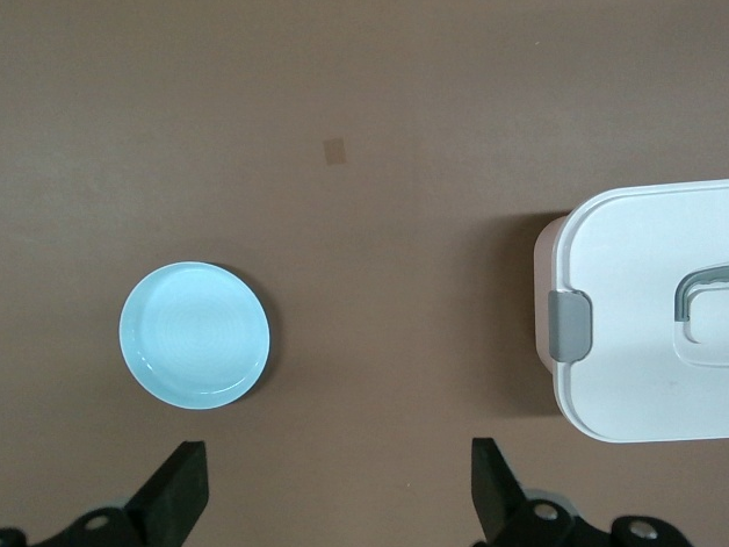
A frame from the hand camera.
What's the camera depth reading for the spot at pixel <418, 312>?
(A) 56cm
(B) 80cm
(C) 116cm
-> A
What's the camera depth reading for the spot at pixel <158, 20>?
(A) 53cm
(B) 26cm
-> A
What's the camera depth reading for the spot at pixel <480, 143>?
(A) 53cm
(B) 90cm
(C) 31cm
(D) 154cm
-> A
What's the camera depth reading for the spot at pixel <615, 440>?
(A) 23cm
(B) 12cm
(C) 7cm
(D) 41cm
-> D
